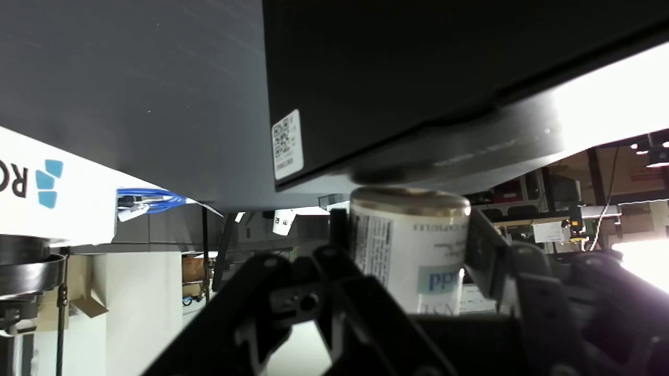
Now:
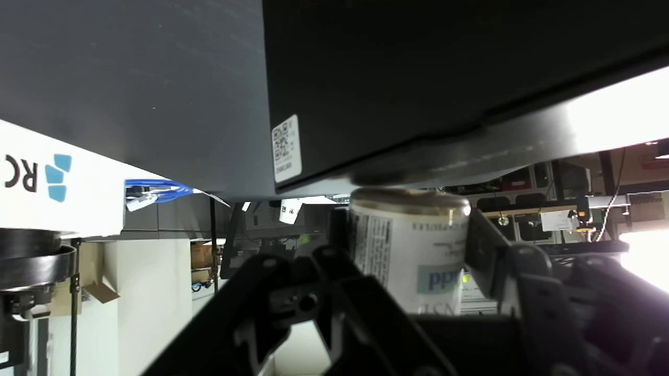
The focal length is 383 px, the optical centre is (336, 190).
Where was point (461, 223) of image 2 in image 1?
moved
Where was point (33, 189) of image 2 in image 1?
[23, 194]
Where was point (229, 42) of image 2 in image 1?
[227, 42]
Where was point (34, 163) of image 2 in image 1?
[24, 168]
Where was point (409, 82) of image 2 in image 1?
[418, 65]
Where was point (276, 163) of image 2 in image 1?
[277, 160]
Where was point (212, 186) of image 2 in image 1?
[205, 195]
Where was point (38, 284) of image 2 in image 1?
[25, 292]
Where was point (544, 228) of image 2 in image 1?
[537, 240]
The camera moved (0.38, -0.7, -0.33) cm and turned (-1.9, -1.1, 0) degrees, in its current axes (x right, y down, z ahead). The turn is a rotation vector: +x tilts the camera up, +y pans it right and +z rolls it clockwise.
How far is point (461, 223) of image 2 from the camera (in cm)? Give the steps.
Match in image 1: it moved, so can't triangulate
Depth by eye ≈ 14.2 cm
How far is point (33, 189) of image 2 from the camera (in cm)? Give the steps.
Match in image 1: (23, 194)
Lens distortion: small
With the camera's turn undone = (23, 194) rotated by (1.9, 1.1, 0) degrees = (35, 181)
Parallax in y = 181 − 189 = -8 px, too small to triangulate
Depth by eye ≈ 35.7 cm
